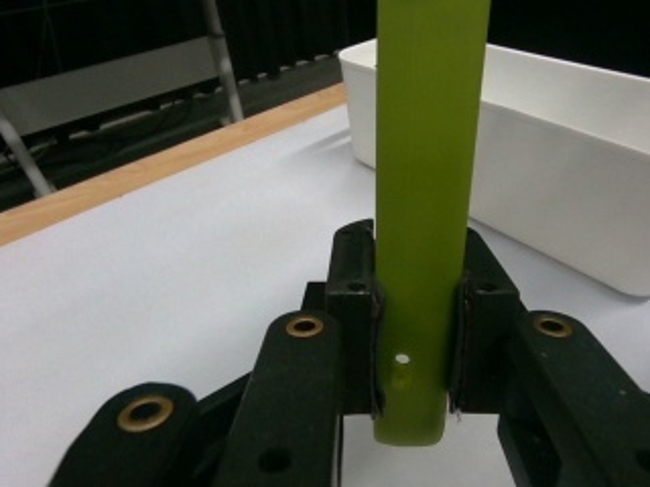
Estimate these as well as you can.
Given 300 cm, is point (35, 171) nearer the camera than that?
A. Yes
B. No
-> A. Yes
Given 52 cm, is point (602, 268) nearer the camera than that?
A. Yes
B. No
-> A. Yes
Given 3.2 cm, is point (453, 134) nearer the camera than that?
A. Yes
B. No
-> B. No
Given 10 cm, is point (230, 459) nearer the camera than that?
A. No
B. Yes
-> B. Yes
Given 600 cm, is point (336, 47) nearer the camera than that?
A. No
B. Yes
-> B. Yes
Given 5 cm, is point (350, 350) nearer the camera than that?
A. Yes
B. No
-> B. No
